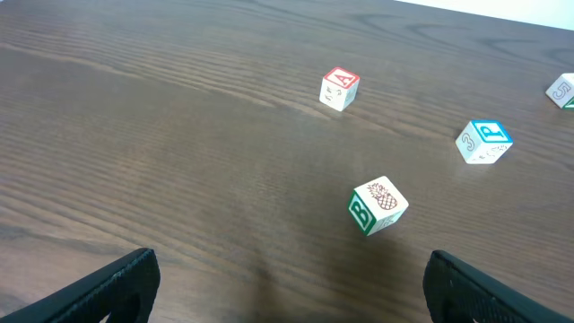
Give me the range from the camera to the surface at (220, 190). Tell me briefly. Roughly 24.5 cm.
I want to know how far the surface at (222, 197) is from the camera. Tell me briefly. Estimated at 24.1 cm.
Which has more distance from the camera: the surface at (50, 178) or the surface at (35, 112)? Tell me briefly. The surface at (35, 112), I'd say.
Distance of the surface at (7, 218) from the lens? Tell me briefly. 21.8 cm from the camera.
